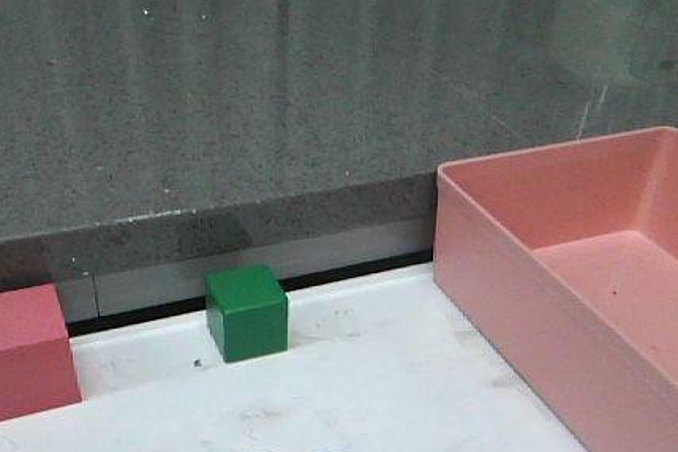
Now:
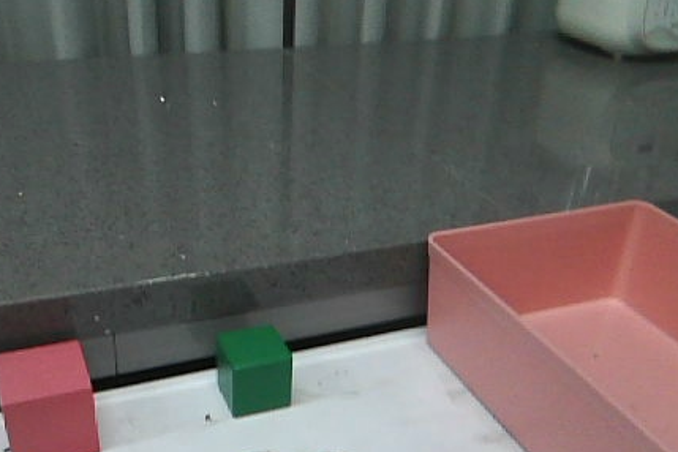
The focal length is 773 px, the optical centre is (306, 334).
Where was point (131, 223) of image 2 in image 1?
[111, 151]
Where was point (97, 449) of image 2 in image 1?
[77, 398]
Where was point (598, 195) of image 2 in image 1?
[618, 117]
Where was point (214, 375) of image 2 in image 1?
[203, 317]
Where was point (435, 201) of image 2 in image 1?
[442, 125]
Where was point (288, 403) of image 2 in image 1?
[284, 347]
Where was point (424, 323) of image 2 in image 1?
[430, 259]
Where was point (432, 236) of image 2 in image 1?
[441, 167]
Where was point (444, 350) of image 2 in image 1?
[452, 288]
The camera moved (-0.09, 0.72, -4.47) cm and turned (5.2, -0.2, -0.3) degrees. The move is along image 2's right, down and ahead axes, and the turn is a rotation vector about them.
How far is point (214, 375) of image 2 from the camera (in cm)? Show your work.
In image 1: (203, 317)
Lens distortion: small
With the camera's turn undone = (203, 317) rotated by (-5.2, 0.2, 0.3) degrees = (205, 387)
Parallax in y = 387 − 375 = 12 px
Pixels from centre = 387 − 334 = 53 px
Depth = (focal length × move down − pixels from centre × move ahead) ÷ parallax = (773 × 0.72 − 53 × (-4.47)) ÷ 12 = (556.56 − (-236.91)) ÷ 12 = 793.47 ÷ 12 = 66.1 cm
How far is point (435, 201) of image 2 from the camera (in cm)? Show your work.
In image 1: (442, 125)
Lens distortion: small
With the camera's turn undone = (442, 125) rotated by (-5.2, 0.2, 0.3) degrees = (443, 199)
Parallax in x = 443 − 435 = 8 px, too small to triangulate
Depth ≈ 73.3 cm
